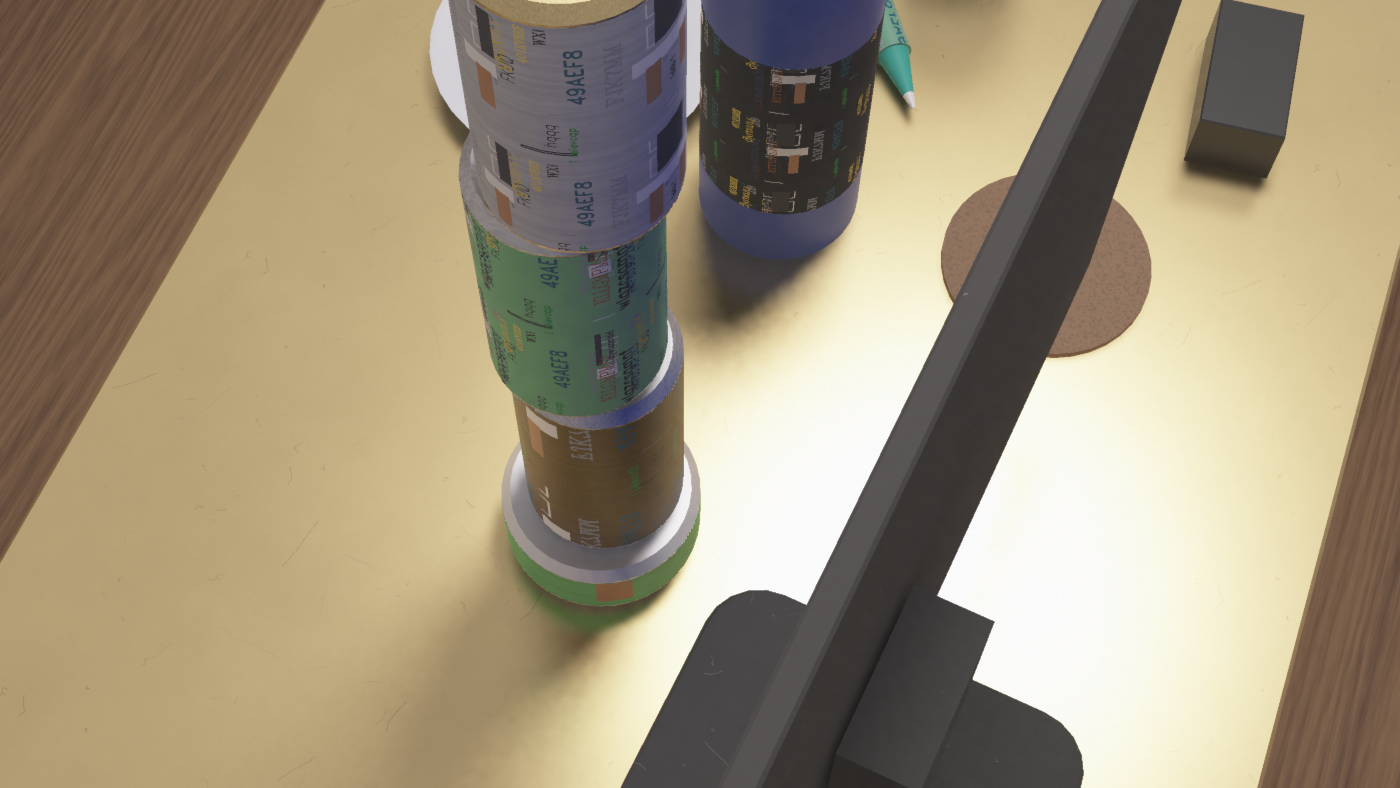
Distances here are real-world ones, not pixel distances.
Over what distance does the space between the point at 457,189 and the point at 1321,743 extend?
953 millimetres

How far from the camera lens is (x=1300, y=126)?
0.990m

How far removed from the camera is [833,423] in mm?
915

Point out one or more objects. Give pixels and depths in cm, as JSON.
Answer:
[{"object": "box", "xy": [1244, 88], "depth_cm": 95.7}]

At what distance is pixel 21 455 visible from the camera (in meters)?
1.709

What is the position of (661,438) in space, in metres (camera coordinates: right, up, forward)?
(-0.015, -0.017, 0.776)

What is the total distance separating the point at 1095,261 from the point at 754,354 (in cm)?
16.7

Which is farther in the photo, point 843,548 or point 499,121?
point 499,121

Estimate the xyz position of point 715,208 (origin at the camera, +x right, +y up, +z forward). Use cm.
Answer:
(0.7, 8.6, 94.2)

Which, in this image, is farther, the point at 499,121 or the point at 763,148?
the point at 763,148

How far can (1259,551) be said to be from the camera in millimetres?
889

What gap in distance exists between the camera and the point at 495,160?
0.596 m

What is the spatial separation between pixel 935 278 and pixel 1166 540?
0.532 feet

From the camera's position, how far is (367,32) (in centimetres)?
101.1

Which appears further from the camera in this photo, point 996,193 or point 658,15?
point 996,193

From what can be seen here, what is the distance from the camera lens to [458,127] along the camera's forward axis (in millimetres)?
986

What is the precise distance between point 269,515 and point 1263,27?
0.518m

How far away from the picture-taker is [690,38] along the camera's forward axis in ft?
3.267
